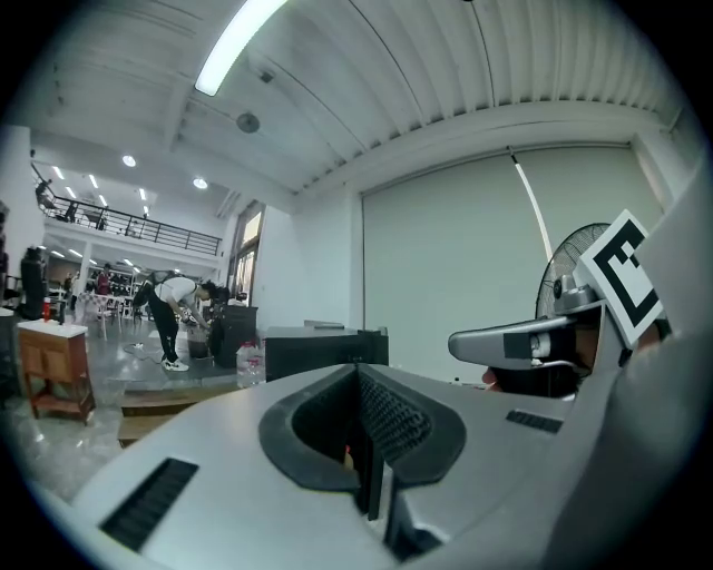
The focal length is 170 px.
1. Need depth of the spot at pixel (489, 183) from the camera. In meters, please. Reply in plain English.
The depth is 1.34m.
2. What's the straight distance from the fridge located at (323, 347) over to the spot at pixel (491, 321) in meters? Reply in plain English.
Looks like 1.42m.
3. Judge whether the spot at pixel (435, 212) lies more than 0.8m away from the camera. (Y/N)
Y.
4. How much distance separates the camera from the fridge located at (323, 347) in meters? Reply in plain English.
I'd say 0.61m.
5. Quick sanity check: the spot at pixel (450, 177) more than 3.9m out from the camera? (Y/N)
N.
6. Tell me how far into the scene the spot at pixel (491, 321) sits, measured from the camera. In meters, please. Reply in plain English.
Looks like 1.21m.
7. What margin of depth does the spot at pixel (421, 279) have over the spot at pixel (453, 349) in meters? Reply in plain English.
That's about 1.48m.
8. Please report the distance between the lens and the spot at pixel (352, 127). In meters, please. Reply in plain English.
It's about 1.51m away.
